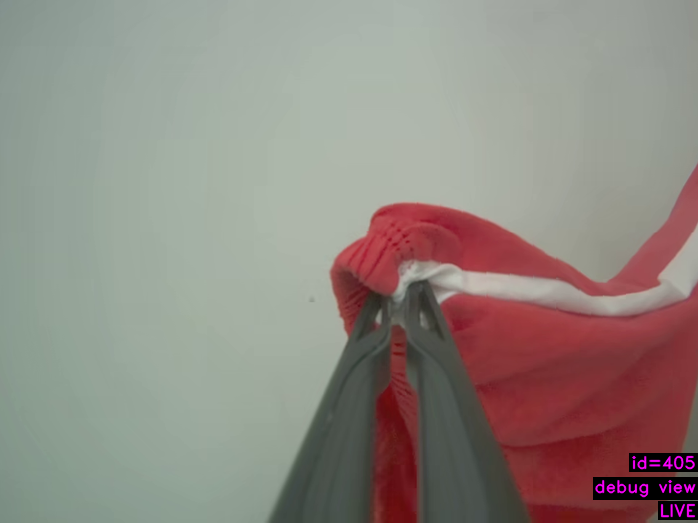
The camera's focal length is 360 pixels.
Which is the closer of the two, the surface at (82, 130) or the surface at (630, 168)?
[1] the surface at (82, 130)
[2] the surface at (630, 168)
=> 1
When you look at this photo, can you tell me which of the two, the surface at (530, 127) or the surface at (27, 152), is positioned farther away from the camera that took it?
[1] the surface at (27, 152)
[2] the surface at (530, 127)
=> 2
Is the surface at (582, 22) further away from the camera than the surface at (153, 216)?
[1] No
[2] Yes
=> 2
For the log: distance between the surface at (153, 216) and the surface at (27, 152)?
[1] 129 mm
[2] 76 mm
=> 1
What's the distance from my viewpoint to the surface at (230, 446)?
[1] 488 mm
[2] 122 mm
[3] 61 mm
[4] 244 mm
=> 1
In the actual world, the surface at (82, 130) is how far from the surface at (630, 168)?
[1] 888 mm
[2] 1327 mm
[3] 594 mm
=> 1
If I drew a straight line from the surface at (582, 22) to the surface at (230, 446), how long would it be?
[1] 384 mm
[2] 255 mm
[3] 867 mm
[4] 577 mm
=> 3
